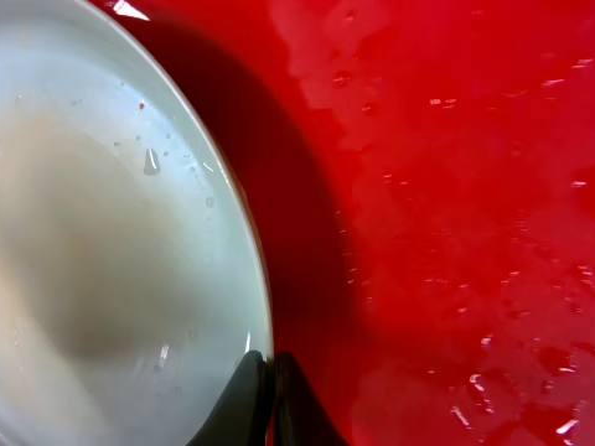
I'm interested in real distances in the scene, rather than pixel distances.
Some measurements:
From pixel [397, 397] to pixel [228, 258] it is 0.06 meters.
From pixel [495, 86] to pixel [505, 248] it is 0.03 meters.
From pixel [197, 180] to pixel [89, 327] it is 0.07 meters.
The camera sees pixel [89, 327] at a depth of 0.13 meters.
The distance from the camera to pixel [228, 258] is 0.11 meters.
The range from the camera to pixel [35, 84] is 0.12 meters.
